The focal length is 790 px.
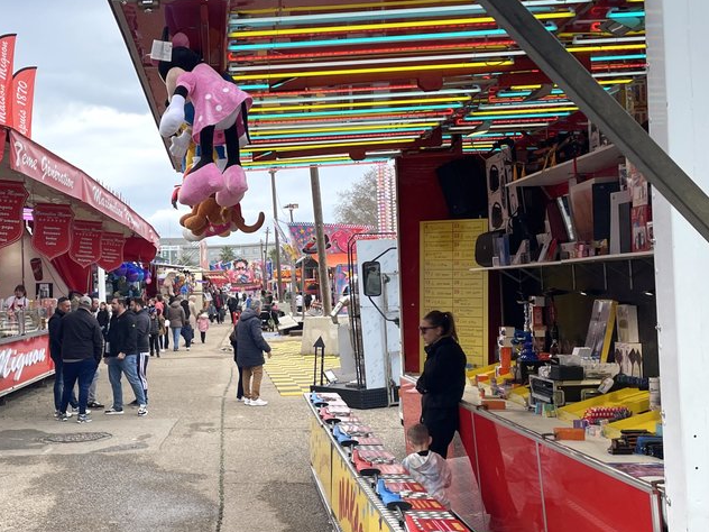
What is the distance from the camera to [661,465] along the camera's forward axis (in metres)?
3.52

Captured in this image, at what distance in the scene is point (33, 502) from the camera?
6.59 m

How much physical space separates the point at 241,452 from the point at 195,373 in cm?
915

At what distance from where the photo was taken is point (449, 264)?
7.41 m

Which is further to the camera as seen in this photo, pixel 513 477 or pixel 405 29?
pixel 513 477

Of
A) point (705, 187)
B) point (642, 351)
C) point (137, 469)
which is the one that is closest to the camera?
point (705, 187)

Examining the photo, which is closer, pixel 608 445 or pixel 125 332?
pixel 608 445

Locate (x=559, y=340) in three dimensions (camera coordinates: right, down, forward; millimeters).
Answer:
(1548, 577, 6359)

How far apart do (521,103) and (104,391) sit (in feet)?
35.9

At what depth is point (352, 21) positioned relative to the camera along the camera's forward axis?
3.69 meters

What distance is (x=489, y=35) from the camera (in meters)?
4.02

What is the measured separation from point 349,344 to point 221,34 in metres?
10.7

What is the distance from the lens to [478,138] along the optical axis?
7.23 metres

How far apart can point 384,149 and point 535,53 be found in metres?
5.73

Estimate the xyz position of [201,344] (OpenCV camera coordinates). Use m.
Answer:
(-5.58, 2.84, 28.13)

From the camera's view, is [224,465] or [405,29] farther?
[224,465]

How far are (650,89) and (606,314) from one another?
2798 millimetres

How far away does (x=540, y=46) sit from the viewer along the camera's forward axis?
147 centimetres

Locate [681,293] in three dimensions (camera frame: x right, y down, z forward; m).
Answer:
(1.10, 0.10, 2.88)

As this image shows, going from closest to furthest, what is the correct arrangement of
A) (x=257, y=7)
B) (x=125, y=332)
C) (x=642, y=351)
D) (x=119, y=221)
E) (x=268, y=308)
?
1. (x=257, y=7)
2. (x=642, y=351)
3. (x=125, y=332)
4. (x=119, y=221)
5. (x=268, y=308)

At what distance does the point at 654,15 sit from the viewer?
3.00 metres

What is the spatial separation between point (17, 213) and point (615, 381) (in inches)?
341

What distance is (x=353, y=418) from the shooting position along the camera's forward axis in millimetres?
6462
